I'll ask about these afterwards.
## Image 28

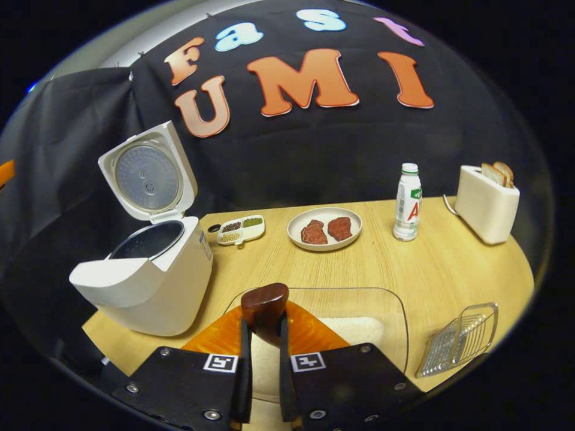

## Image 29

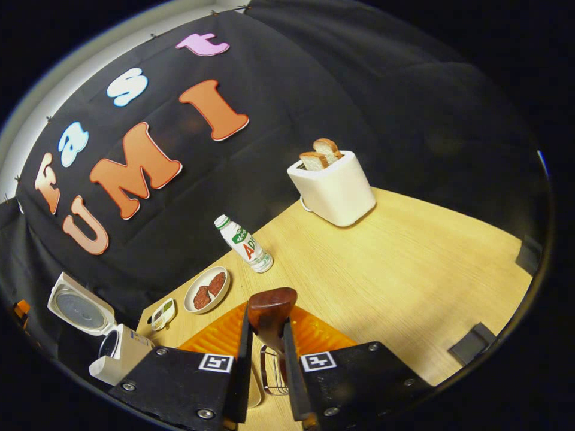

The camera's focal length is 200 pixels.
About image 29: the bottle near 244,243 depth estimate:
43.9 cm
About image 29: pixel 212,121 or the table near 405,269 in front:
The table near 405,269
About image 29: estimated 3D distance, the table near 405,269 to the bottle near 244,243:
34.8 cm
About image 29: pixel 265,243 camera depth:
61.7 cm
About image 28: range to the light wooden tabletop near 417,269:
31.0 cm
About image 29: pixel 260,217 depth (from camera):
80.5 cm
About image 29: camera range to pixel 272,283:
42.9 cm
